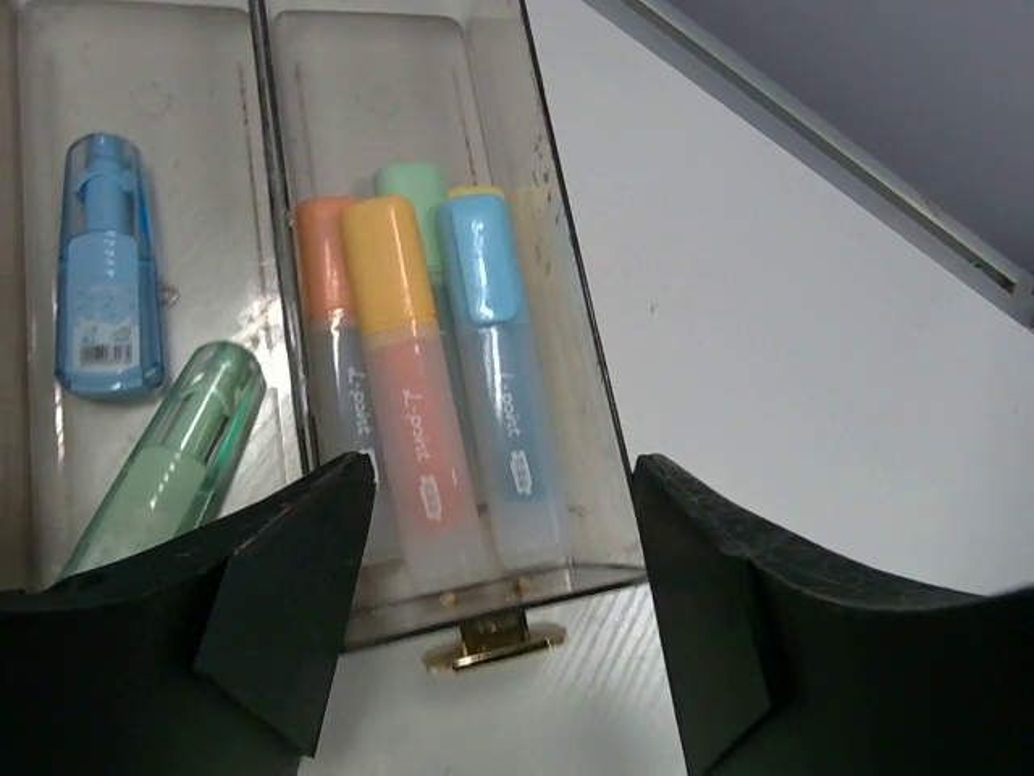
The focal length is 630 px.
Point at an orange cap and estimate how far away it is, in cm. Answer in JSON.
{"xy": [378, 227], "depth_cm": 18.7}
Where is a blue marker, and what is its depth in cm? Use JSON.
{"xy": [109, 356], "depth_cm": 17.6}
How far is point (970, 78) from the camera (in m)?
0.279
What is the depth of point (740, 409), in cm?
24.4
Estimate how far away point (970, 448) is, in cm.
26.9
